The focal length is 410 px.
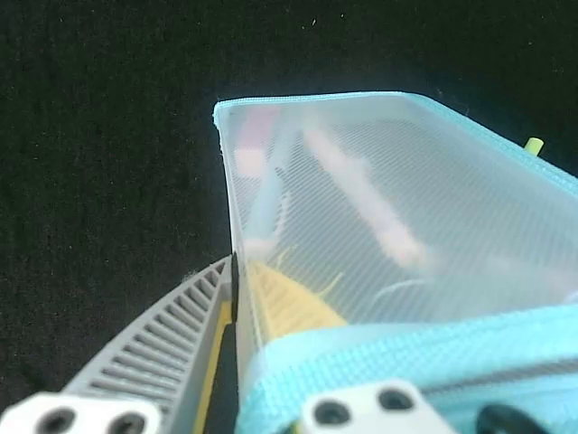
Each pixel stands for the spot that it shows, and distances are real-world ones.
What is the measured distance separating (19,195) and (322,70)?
0.604 feet

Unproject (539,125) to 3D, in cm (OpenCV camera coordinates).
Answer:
(15.5, -5.1, 24.6)

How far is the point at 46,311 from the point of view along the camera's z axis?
0.240 m

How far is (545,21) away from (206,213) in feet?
0.745

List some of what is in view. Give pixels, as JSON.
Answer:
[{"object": "yellow-green stub", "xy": [533, 143]}, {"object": "pouch", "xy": [379, 235]}]

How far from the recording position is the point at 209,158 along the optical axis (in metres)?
0.235

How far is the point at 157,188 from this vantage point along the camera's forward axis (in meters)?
0.235

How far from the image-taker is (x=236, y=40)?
0.227 meters

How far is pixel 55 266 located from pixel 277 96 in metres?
0.160

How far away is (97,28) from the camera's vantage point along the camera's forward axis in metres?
0.222

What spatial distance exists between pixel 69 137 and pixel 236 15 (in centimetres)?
11.3

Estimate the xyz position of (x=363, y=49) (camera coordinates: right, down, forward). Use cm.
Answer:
(4.8, -9.2, 23.3)

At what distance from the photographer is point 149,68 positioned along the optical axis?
22.6 centimetres

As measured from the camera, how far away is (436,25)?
0.766ft

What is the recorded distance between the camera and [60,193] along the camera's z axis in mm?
232
